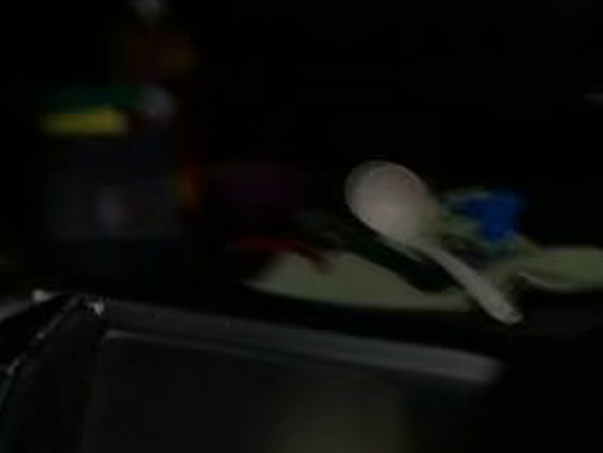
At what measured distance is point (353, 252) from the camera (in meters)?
0.817

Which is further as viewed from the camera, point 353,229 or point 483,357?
point 353,229

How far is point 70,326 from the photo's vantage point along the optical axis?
0.093m

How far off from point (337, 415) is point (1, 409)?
592 millimetres

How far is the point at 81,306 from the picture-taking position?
0.097 metres

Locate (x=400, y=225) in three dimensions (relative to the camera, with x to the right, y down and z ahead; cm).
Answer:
(9.0, -0.2, 84.3)

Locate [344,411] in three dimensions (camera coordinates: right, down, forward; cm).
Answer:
(3.0, 13.1, 65.3)

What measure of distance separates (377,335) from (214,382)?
13.2 cm

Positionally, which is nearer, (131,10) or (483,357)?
(483,357)

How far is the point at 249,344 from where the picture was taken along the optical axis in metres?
0.696

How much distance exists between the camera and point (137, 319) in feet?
2.428

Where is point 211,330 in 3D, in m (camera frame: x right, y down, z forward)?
(-0.070, 0.080, 0.714)

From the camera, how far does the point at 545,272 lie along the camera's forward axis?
70.8 cm

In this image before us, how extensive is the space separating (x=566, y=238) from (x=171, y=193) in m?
0.391

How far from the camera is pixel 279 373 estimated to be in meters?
0.678

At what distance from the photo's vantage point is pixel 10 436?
7.6 cm

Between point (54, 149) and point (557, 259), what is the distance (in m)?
0.467

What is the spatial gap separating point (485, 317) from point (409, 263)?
0.120 meters

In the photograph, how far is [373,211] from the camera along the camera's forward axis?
0.849 metres

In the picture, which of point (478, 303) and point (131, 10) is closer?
point (478, 303)
